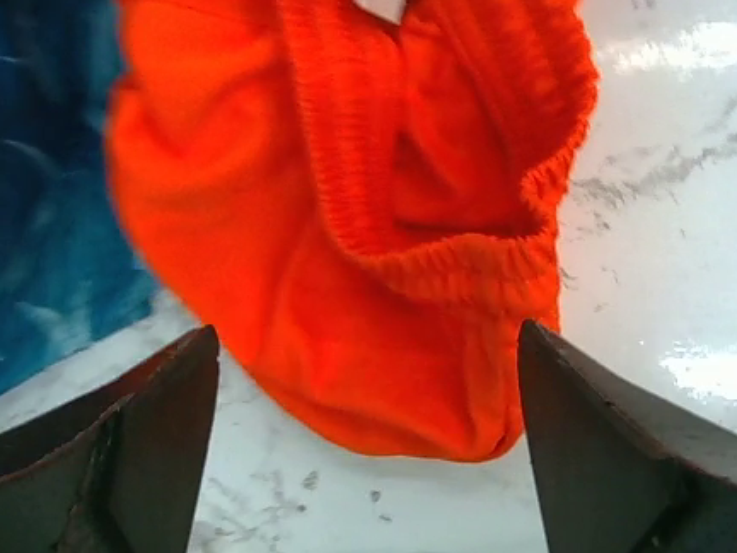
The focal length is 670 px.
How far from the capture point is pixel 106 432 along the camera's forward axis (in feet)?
0.295

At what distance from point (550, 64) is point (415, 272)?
0.093m

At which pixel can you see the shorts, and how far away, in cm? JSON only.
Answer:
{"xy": [365, 171], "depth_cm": 26.4}

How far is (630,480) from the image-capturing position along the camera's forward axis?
85 millimetres

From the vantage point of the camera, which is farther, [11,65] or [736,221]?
[736,221]

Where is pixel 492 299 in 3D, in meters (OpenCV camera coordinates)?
(0.043, 0.008, 0.231)

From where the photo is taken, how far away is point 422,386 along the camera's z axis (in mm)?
271

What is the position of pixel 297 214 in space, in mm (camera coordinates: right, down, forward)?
(-30, -27, 285)

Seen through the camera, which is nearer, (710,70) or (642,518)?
(642,518)

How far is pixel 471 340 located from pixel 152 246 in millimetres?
136

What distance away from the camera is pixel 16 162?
0.264 meters

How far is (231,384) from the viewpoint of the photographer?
13.62 inches

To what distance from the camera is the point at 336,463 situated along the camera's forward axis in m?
0.332

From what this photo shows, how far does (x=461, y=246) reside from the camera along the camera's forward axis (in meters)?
0.223

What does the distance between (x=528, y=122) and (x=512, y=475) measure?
0.158 meters

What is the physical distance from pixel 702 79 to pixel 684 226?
0.061m

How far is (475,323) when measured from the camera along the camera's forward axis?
245 mm
